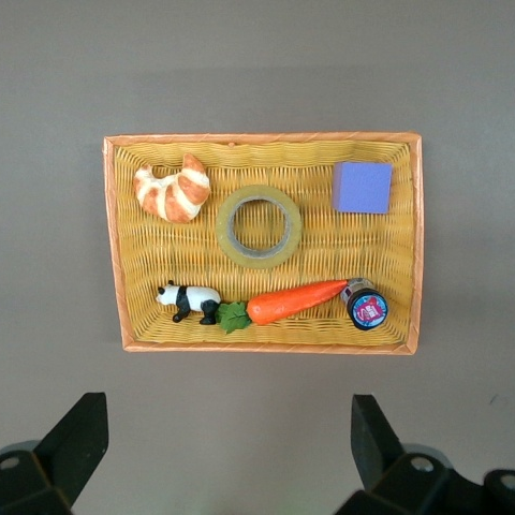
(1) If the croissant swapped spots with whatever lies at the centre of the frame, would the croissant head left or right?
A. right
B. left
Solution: A.
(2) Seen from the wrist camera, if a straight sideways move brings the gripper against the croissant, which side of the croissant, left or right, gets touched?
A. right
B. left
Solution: A.
